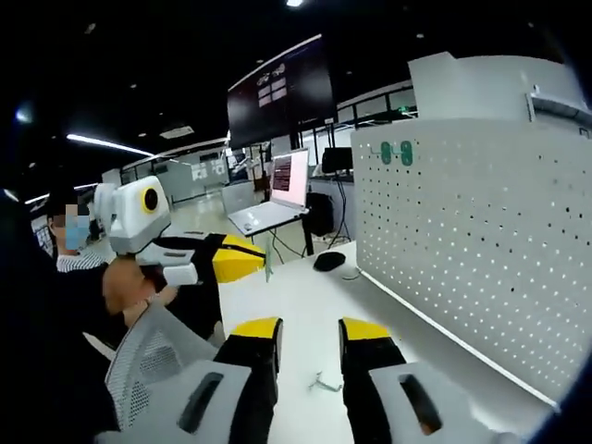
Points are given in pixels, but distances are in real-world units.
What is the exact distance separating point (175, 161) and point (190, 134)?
89.7 cm

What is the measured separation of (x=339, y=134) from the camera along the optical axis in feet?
14.64

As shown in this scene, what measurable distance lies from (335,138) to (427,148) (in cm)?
484.0

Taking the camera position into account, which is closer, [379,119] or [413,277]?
[413,277]

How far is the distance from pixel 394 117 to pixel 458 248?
162.14 inches

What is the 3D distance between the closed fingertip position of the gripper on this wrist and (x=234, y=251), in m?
0.10

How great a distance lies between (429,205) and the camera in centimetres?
27.7

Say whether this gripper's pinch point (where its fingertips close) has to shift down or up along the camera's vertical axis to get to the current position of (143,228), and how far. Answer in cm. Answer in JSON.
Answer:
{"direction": "up", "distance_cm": 5.4}

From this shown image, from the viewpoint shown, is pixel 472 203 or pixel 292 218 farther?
pixel 292 218

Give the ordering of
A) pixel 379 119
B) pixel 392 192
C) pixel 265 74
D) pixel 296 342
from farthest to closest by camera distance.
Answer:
pixel 379 119 > pixel 265 74 > pixel 392 192 > pixel 296 342

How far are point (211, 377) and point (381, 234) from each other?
41.4 cm

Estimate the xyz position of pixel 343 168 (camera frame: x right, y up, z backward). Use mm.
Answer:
(545, 869, -2801)

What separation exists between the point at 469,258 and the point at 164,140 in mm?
6589

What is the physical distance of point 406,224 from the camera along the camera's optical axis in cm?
33.5

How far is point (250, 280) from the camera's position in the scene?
21.35 inches

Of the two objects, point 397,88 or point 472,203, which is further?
point 397,88

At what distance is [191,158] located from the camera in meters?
4.69

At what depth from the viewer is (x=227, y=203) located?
3.90 meters

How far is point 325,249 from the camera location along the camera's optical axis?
239.4 cm

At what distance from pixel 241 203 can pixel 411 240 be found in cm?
406.8

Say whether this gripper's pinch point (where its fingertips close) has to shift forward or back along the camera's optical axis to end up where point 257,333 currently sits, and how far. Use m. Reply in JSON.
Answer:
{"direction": "back", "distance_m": 0.046}

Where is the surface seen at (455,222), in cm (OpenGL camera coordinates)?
(22.6, 0.7, -23.5)

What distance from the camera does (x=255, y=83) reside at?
25.87 inches

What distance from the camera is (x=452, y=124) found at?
7.54 inches

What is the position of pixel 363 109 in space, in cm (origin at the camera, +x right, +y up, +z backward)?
(132.7, 274.2, -384.0)

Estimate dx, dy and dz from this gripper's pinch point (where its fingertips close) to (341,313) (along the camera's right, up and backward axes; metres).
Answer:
(0.064, -0.131, -0.262)

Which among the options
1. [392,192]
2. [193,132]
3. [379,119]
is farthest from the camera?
[193,132]
